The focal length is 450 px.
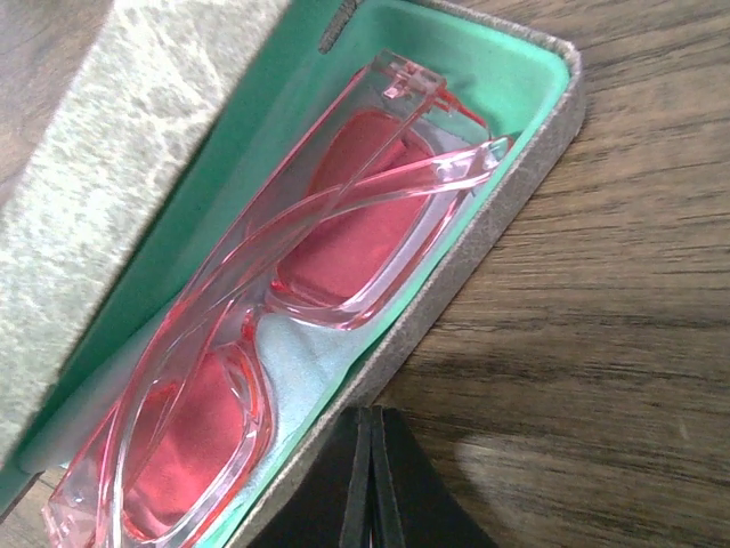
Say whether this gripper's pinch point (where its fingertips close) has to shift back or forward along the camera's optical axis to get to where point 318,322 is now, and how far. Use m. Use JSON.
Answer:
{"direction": "forward", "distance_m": 0.020}

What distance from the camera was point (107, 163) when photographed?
0.08 m

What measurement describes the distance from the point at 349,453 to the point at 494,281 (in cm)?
4.7

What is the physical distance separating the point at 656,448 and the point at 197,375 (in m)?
0.11

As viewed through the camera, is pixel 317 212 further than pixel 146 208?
Yes

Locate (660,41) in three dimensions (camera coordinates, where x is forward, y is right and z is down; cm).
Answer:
(8.8, 6.0, -4.7)

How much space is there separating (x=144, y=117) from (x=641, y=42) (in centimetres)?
9.8

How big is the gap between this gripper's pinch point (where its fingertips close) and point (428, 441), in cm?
1.3

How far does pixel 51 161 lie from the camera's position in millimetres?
78

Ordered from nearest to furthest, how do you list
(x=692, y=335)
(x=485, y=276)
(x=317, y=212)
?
(x=692, y=335) → (x=485, y=276) → (x=317, y=212)

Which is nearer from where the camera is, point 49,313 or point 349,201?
point 49,313

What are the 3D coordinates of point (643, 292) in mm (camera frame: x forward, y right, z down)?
(80, 51, 3)

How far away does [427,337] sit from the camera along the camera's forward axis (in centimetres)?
10.1

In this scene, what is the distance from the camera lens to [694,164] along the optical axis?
0.08m

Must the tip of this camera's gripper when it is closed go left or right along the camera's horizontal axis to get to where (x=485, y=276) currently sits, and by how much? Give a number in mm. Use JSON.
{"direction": "right", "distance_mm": 25}

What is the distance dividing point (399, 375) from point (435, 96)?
6.7 cm

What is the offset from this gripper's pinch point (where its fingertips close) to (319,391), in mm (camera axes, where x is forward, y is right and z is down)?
(14, -12, -6)

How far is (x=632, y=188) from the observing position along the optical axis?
8.5 cm

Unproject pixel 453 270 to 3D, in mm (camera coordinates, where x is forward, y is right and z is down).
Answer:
(91, 18, -1)

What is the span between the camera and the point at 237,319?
12.5 cm

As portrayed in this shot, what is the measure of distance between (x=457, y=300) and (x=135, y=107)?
0.07 metres

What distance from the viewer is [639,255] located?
0.08 metres

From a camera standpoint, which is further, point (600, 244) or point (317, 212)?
point (317, 212)

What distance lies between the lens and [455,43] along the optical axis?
0.323 ft

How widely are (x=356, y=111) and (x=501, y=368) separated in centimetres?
7.4

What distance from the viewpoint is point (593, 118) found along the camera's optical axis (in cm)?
9.2

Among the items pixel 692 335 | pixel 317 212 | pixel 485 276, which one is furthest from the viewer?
pixel 317 212
